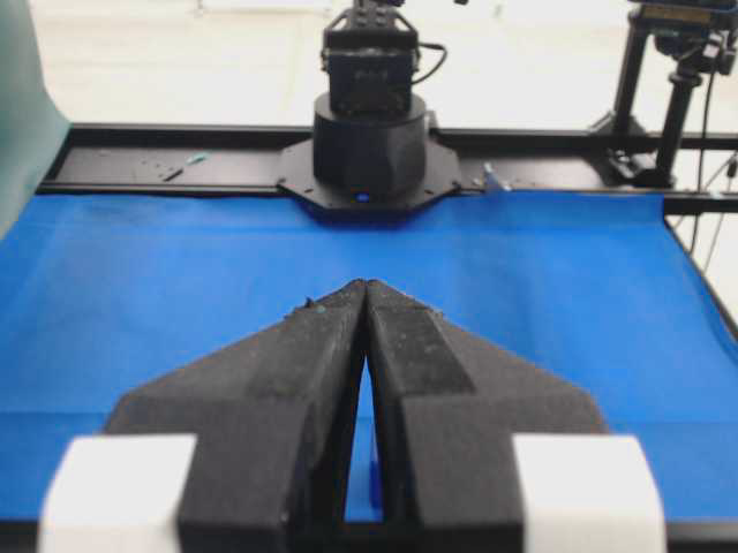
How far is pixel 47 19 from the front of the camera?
146.12 inches

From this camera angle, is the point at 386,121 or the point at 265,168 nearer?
the point at 386,121

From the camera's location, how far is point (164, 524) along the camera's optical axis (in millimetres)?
74

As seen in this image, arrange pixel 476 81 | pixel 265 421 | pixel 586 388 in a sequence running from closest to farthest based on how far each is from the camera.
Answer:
pixel 265 421 < pixel 586 388 < pixel 476 81

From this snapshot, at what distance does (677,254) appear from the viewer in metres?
0.732

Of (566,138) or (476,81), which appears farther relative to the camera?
(476,81)

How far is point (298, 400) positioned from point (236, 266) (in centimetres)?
62.0

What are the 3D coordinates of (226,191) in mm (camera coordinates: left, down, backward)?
(142, -87, -801)

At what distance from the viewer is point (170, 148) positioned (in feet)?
3.085

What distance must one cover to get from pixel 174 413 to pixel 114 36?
3749mm

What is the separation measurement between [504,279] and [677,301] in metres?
0.156

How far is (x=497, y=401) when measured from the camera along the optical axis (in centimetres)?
9.1

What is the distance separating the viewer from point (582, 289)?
68.0 cm

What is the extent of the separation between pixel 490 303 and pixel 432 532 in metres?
0.590

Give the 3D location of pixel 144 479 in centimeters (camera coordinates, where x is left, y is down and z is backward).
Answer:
(2.2, 2.2, -7.7)

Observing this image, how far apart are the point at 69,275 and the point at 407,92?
0.384 metres

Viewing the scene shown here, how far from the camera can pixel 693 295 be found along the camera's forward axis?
67.4cm

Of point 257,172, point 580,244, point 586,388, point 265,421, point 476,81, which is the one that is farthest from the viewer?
point 476,81

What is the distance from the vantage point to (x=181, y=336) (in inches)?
24.32

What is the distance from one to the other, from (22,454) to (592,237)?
0.560 meters

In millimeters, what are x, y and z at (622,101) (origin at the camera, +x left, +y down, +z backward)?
(-335, -214, -924)

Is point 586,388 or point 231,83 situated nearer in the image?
point 586,388

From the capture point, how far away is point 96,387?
0.563 meters
